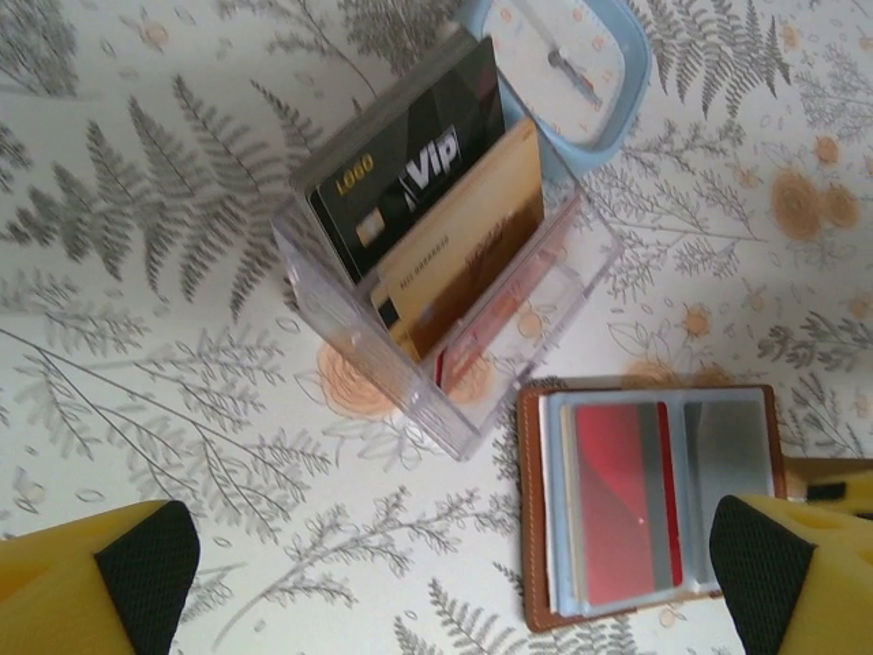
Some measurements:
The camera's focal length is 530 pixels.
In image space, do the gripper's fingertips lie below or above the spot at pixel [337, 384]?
below
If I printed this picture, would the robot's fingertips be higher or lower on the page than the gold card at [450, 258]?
lower
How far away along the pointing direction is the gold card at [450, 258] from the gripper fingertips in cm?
10.9
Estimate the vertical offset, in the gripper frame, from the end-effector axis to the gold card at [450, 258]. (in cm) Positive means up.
1.2
